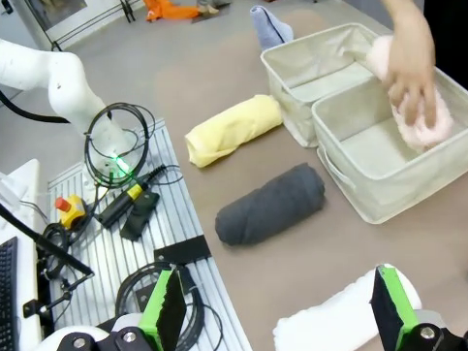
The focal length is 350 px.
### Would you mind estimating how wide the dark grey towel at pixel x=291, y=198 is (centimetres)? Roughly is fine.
9 cm

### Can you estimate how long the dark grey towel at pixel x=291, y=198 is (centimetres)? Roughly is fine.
21 cm

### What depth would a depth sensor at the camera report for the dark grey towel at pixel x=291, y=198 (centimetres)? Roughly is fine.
62 cm

